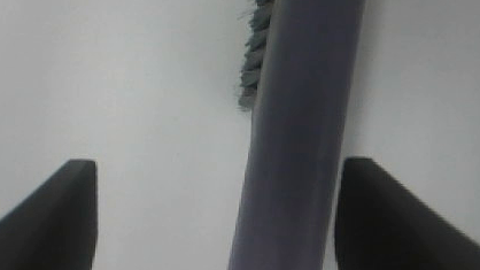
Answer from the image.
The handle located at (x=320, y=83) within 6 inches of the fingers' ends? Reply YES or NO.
YES
